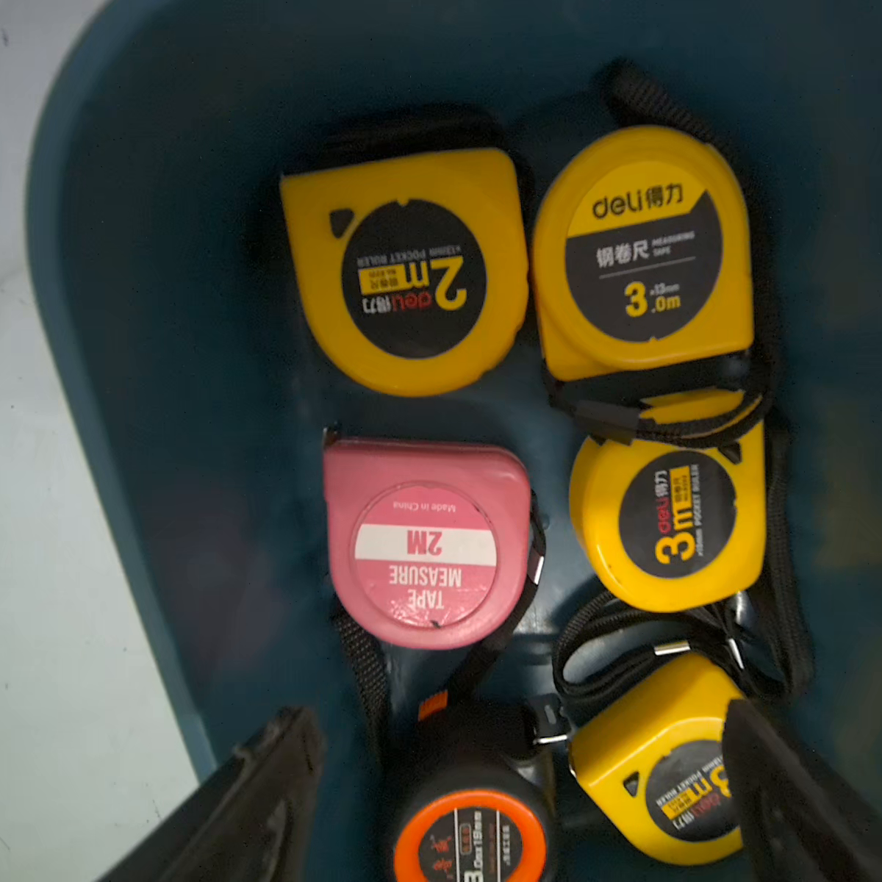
### Is the gripper going to be short of the pink tape measure at pixel column 425, row 543 even after moving 0.024 metres in the direction it points?
yes

### The yellow tape measure at pixel column 665, row 772, left of the hand or right of it?
right

### How far does the hand need to go straight ahead to be even with the yellow tape measure at pixel column 665, row 772 in meters?
0.029 metres

### Relative to the fingertips, is the storage box at pixel column 135, row 320 or the orange-and-black tape measure at pixel column 468, row 830 nearer?
the orange-and-black tape measure

